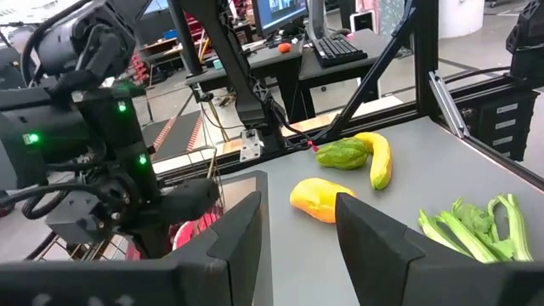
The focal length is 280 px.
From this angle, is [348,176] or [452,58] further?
[452,58]

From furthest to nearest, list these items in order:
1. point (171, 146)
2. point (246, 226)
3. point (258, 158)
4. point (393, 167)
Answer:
1. point (171, 146)
2. point (258, 158)
3. point (393, 167)
4. point (246, 226)

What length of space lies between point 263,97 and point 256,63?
462 mm

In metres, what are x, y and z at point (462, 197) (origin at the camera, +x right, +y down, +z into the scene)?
(0.278, 0.062, 0.402)

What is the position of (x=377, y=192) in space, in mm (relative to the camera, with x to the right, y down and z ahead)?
(173, 62, 459)

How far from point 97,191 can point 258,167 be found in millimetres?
409

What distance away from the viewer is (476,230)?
1.084 ft

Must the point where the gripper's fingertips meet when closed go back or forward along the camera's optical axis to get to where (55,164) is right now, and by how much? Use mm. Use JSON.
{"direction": "forward", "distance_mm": 109}

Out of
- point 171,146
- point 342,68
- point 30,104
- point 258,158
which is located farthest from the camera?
point 171,146

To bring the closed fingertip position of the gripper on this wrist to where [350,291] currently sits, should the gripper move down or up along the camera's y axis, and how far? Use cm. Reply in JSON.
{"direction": "down", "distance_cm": 14.4}

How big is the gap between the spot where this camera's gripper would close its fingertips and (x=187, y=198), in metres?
0.187

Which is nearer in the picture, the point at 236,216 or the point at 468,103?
the point at 236,216

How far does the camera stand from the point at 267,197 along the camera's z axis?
20.75 inches

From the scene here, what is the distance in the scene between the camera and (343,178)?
1.683 feet

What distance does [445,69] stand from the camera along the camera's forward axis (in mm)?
2884

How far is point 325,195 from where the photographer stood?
0.425 m

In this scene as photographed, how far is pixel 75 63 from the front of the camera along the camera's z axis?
23.3cm

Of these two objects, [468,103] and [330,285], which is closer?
[330,285]

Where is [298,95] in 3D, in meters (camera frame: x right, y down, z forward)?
(0.092, -0.227, 1.044)

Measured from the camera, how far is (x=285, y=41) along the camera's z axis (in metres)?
1.114

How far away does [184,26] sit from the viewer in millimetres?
875

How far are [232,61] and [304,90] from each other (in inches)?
21.79

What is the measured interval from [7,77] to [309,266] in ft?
13.706

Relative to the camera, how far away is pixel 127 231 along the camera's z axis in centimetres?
27.8

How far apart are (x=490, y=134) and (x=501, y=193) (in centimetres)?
32.0

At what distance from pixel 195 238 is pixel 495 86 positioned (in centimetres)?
77.1

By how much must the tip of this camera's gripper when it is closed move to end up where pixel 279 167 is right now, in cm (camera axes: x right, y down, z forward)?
(0.0, 0.8, 49.0)
